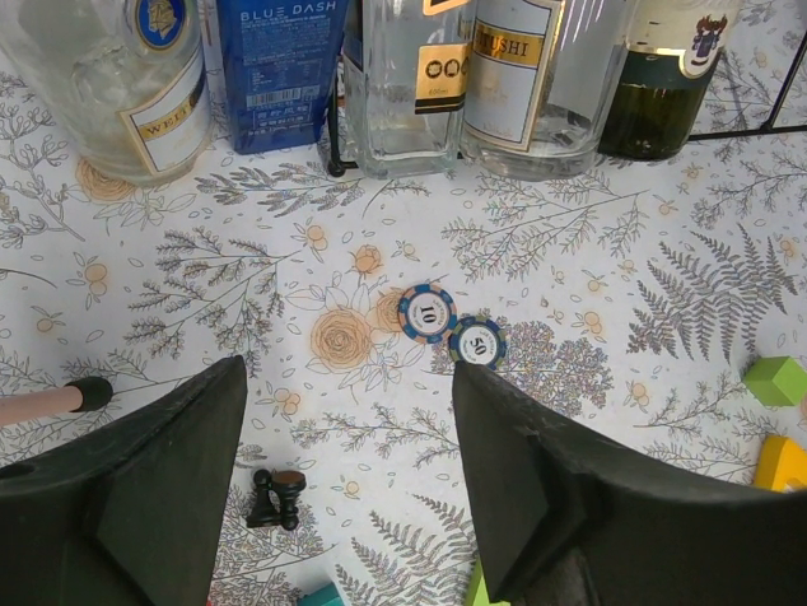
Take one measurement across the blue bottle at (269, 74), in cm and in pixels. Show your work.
Physical span: about 5.6 cm
Opposite edges: (225, 74), (332, 74)
Span in the image = 332 - 225 = 107 px
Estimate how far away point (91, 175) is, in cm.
34.6
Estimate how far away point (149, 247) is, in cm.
34.4
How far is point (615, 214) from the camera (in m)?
0.403
